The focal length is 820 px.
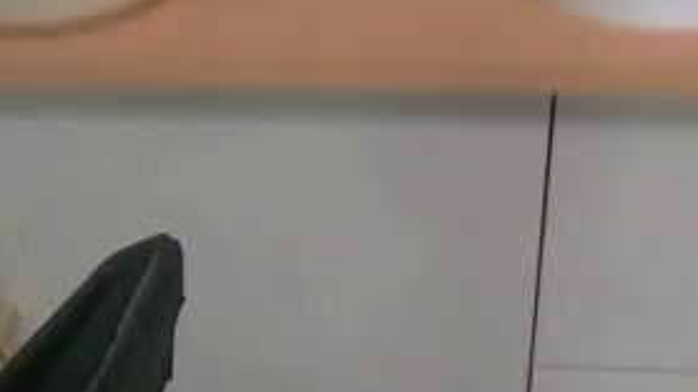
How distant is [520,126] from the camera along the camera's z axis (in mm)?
448

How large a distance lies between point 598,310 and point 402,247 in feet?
0.460

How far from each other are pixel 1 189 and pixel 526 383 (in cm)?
37.6

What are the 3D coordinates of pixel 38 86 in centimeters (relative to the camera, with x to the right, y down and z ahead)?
(-15.9, -5.5, 45.9)

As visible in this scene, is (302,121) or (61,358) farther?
(302,121)

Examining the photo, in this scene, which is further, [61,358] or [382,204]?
[382,204]

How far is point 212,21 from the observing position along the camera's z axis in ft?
1.487

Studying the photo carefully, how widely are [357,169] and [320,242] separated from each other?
0.066 metres

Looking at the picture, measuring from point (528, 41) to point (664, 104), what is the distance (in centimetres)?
8.1

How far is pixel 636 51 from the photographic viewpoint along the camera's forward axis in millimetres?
407

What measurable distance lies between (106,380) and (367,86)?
33.3 cm

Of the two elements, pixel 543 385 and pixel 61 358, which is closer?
pixel 61 358

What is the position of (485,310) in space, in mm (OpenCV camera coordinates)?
(94, 77, 549)

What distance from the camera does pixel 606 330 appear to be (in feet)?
1.795

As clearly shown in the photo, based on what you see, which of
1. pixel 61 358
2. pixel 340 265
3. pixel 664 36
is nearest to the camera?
pixel 61 358

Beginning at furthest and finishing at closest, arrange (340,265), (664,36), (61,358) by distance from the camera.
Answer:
(340,265), (664,36), (61,358)

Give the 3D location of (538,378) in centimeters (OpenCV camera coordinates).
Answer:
(14.1, 13.4, 58.9)

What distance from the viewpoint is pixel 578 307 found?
53.5 cm

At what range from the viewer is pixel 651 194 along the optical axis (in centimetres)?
46.7

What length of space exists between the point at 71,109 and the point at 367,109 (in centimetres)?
16.6

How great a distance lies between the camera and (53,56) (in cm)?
44.5

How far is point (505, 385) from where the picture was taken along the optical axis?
1.973 feet

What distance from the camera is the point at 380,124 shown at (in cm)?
46.2
